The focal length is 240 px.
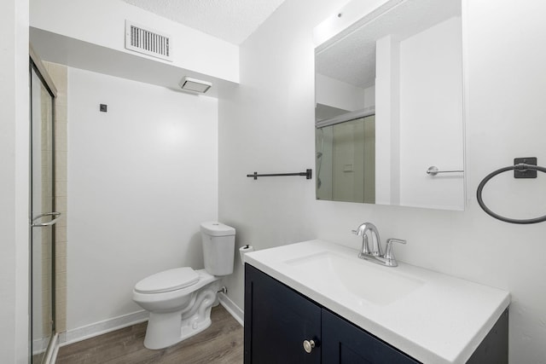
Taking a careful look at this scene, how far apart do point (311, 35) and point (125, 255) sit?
212 cm

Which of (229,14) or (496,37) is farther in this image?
(229,14)

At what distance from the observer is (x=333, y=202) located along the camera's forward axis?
128 centimetres

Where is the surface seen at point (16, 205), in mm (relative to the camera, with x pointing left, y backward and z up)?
(823, -778, -74)

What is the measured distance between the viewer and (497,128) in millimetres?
739

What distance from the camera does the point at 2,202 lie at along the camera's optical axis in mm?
746

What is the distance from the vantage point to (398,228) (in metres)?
1.00

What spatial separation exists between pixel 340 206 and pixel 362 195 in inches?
6.7

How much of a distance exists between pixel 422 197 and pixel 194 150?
6.38ft

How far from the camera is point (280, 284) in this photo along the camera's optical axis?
2.90 ft

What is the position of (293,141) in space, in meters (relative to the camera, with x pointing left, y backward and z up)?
(-0.13, -1.55, 0.26)

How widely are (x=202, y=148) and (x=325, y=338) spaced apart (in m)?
2.00

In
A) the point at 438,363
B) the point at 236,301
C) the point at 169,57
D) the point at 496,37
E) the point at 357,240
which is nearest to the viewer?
the point at 438,363

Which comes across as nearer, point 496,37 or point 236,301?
point 496,37

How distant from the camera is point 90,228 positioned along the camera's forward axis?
6.07ft

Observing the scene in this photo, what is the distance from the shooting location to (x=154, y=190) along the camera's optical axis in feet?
6.91

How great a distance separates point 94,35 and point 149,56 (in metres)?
0.32

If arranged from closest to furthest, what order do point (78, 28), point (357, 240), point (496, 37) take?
1. point (496, 37)
2. point (357, 240)
3. point (78, 28)

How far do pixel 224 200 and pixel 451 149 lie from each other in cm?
186

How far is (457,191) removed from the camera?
2.62ft

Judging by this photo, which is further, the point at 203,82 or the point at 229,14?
the point at 203,82

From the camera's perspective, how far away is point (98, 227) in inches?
74.0

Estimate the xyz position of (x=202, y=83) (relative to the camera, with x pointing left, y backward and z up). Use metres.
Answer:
(0.59, -2.02, 0.83)
